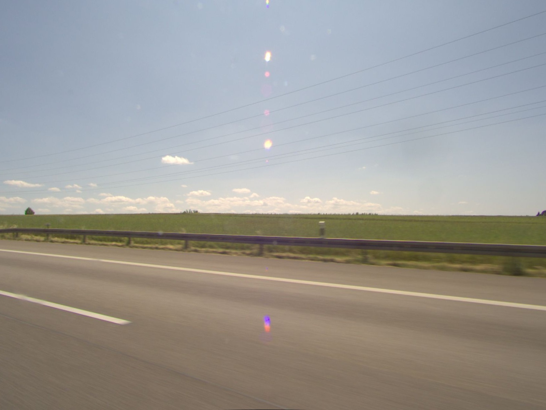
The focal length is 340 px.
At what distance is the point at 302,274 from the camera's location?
8.70 meters

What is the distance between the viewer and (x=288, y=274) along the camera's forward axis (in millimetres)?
8701

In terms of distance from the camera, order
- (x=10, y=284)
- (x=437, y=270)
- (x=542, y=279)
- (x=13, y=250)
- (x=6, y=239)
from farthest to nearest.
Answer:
(x=6, y=239) > (x=13, y=250) > (x=437, y=270) > (x=542, y=279) > (x=10, y=284)

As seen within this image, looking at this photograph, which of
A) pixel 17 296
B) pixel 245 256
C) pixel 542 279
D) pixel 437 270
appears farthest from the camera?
pixel 245 256

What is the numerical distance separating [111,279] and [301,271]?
189 inches

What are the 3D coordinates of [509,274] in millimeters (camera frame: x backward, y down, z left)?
(-8727, 1719, -6052)

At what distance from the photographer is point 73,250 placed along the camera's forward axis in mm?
14217

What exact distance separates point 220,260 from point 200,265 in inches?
51.7

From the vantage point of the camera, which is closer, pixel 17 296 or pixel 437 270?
pixel 17 296

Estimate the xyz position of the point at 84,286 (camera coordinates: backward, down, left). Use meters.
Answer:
(-6.92, 1.65, 3.97)

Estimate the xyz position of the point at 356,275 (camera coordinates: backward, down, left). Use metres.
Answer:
(-8.53, 1.73, -2.11)

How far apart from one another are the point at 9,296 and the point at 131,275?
8.58 feet

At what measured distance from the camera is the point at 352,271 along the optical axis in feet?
30.1

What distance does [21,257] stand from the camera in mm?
11806

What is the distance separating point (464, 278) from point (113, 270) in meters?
9.11

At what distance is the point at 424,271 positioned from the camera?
9204 millimetres

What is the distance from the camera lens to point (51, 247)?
52.2 feet

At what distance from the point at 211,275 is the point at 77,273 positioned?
354 centimetres

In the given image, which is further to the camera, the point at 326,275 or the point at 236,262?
the point at 236,262

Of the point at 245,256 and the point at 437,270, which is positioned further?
the point at 245,256

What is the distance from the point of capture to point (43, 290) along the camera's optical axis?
6.58m

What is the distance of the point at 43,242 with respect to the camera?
18566mm

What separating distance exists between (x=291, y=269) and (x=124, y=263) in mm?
5365
